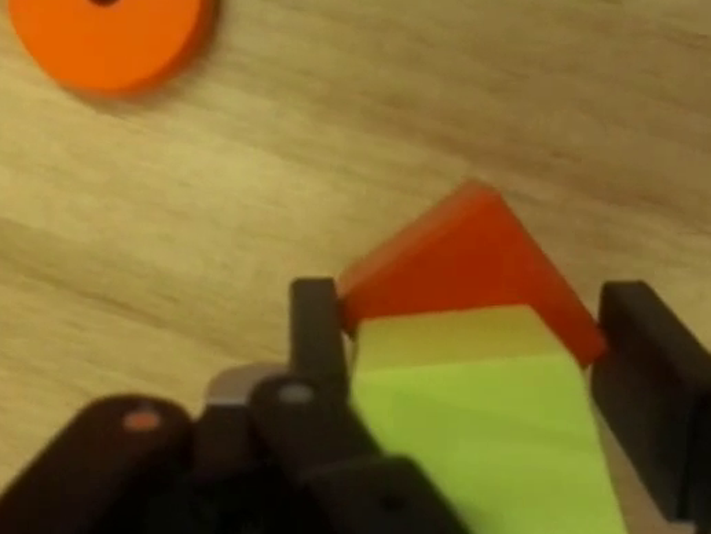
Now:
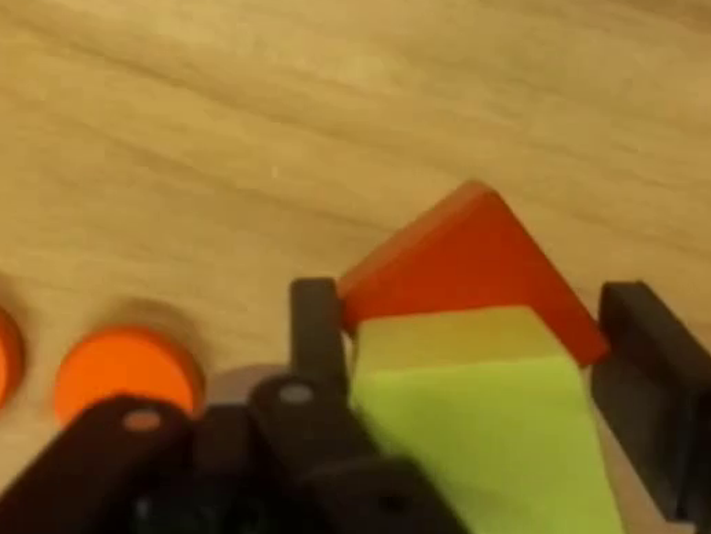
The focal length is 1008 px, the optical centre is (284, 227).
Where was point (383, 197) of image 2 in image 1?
hidden
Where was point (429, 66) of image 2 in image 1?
hidden
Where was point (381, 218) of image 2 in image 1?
hidden
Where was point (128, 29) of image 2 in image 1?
[99, 254]
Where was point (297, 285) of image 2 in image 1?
on the gripper
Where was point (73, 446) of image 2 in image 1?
on the gripper
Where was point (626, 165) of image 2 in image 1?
out of view
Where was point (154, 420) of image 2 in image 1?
on the gripper
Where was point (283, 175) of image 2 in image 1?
hidden
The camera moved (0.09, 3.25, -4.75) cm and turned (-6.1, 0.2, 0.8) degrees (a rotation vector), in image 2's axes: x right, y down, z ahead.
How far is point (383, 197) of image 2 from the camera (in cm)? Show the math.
In image 1: hidden, so can't triangulate
Depth: about 24.5 cm
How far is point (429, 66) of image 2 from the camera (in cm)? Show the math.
In image 1: hidden, so can't triangulate
Depth: about 23.7 cm
